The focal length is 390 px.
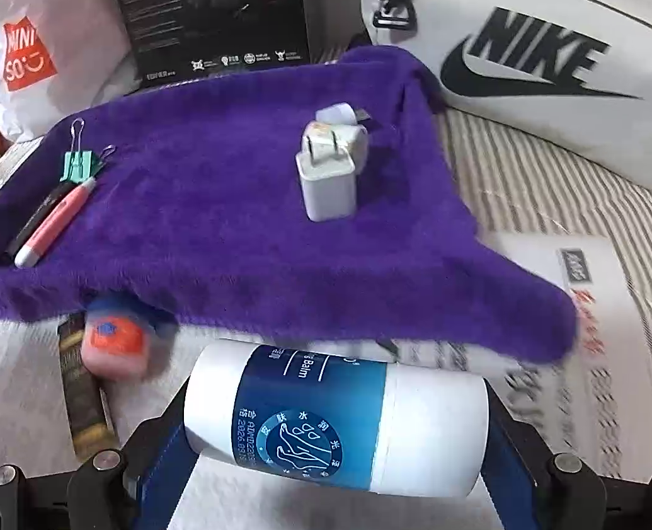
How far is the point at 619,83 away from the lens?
0.174 metres

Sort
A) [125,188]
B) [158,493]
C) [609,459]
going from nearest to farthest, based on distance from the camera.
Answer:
[158,493], [609,459], [125,188]

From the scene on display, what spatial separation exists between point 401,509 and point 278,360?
7.4cm

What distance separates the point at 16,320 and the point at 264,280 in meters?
0.182

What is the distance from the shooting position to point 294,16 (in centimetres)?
32.6

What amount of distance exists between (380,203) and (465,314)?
8.8 centimetres

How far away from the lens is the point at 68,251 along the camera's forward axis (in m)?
0.217

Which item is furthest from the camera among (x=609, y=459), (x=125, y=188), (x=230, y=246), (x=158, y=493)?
(x=125, y=188)

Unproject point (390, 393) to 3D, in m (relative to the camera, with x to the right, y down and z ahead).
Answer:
(0.015, 0.030, 0.085)

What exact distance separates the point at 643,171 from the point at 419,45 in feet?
0.620

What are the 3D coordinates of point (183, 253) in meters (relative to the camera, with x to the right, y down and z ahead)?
(-0.077, -0.007, 0.200)

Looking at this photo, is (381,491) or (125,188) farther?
(125,188)

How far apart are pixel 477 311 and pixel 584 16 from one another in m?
0.209

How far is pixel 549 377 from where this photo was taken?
134 millimetres

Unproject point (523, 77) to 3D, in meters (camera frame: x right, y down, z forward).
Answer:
(0.132, -0.129, 0.217)

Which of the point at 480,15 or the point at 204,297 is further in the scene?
the point at 480,15

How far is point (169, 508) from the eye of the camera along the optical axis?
72 mm

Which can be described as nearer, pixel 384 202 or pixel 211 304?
pixel 211 304

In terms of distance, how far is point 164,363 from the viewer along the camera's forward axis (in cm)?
16.3

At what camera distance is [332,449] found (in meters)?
0.081

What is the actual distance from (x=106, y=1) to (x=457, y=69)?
383mm

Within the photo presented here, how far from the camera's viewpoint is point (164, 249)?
0.204 metres

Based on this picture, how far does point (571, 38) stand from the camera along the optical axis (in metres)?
0.180
